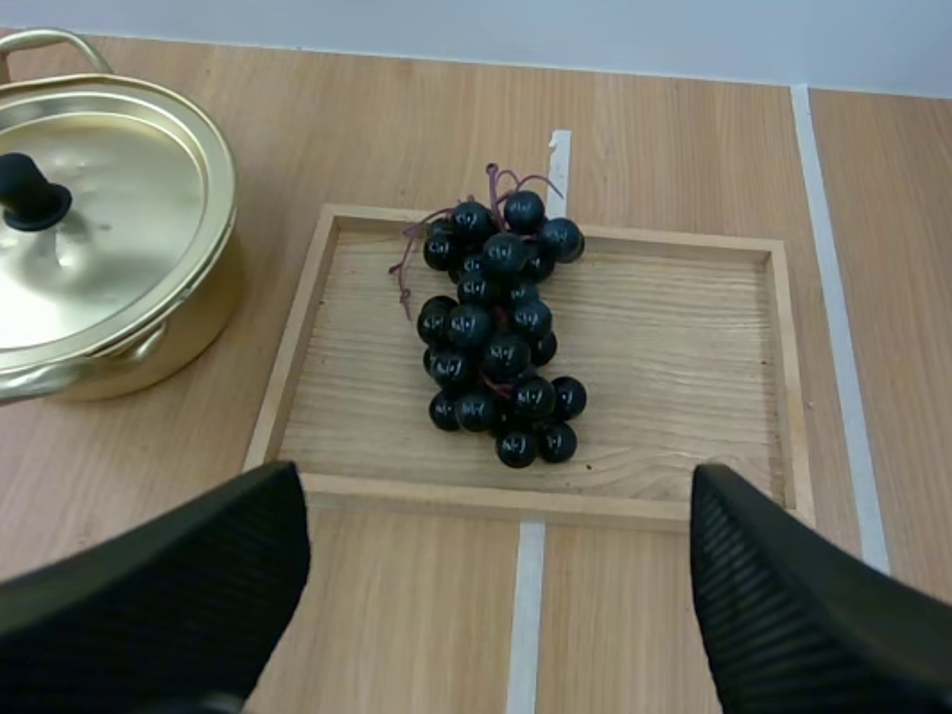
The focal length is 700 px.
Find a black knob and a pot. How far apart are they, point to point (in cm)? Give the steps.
Black knob: pixel (36, 201), depth ~ 30.1 cm
Pot: pixel (119, 268), depth ~ 30.5 cm
Difference across the image ~ 4.4 cm
Depth difference = 30.5 - 30.1 = 0.4 cm
Distance = sqrt(difference across the image**2 + depth difference**2) = sqrt(4.4**2 + 0.4**2) = 4.4 cm
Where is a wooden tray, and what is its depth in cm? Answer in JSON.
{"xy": [673, 322], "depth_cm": 38.0}
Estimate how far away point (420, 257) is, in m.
0.391
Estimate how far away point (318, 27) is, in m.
0.466
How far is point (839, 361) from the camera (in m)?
0.382
